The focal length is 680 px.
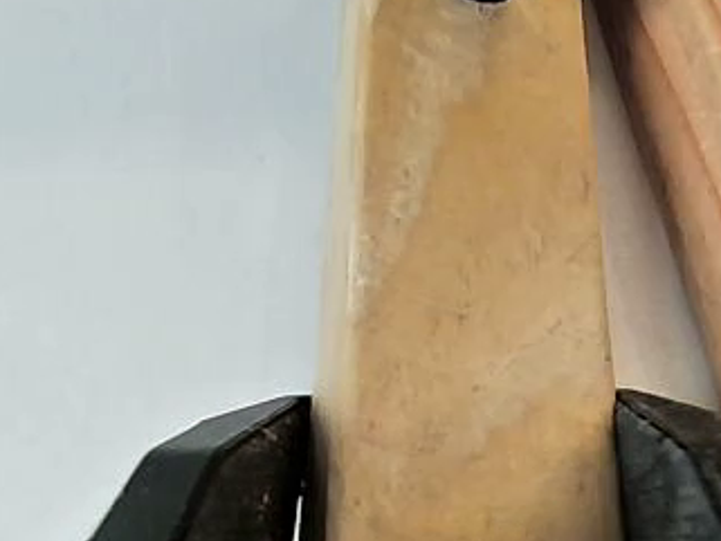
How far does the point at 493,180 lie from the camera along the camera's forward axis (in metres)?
0.098

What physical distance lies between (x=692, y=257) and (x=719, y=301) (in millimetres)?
11

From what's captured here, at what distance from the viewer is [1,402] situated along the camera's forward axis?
133mm

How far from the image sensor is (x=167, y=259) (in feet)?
0.473

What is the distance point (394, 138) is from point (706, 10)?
0.073 m

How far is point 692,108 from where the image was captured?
0.407ft

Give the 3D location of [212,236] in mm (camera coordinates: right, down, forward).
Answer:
(-30, -6, 146)

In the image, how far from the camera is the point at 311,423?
3.60 inches

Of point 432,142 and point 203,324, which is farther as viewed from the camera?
point 203,324

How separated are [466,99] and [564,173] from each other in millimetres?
18

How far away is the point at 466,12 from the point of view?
11.0cm

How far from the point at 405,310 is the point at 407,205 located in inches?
0.61

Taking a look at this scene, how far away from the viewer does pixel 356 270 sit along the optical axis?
94 millimetres

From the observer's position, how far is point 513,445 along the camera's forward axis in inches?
3.26

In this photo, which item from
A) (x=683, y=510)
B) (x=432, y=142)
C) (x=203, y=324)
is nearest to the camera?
(x=683, y=510)

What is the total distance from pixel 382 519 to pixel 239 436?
2.0 centimetres

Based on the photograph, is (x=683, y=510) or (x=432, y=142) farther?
(x=432, y=142)

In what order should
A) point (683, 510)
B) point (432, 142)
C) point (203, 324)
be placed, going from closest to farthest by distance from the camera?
point (683, 510) → point (432, 142) → point (203, 324)

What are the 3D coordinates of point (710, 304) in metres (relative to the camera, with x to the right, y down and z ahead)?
(0.061, 0.006, 0.114)

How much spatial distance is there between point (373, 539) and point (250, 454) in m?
0.018

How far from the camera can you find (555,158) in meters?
0.099

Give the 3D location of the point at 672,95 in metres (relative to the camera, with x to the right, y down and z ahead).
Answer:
(0.059, -0.033, 0.129)

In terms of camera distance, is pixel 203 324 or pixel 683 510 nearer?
pixel 683 510
